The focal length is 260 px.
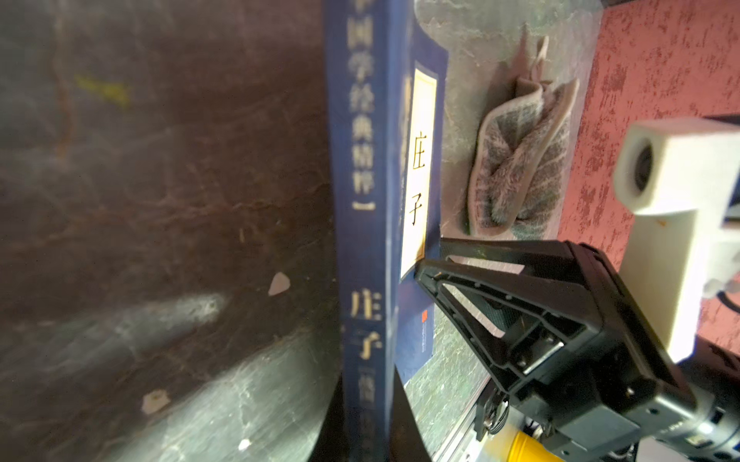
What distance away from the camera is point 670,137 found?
0.101 m

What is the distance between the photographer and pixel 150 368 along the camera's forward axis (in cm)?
7.8

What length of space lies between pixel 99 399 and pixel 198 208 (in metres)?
0.055

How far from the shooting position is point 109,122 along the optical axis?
62mm

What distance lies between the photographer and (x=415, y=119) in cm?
11.9

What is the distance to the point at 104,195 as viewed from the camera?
0.064 meters

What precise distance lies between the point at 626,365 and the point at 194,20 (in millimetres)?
192

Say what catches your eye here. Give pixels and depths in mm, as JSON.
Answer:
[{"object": "cloth", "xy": [521, 160], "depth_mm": 208}]

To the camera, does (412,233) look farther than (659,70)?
No

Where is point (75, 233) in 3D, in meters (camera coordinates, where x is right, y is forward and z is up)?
(-0.069, 0.062, -0.001)

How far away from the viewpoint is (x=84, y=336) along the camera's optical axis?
0.217ft

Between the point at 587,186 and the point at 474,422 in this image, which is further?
the point at 587,186

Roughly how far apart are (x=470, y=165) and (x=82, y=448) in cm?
23.1

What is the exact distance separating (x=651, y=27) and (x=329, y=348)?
2.285ft

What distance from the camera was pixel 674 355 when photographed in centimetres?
12.0

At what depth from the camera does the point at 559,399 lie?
12.7cm

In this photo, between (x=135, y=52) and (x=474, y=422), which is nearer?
(x=135, y=52)

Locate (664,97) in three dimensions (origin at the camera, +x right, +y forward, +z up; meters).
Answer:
(0.512, 0.446, 0.214)
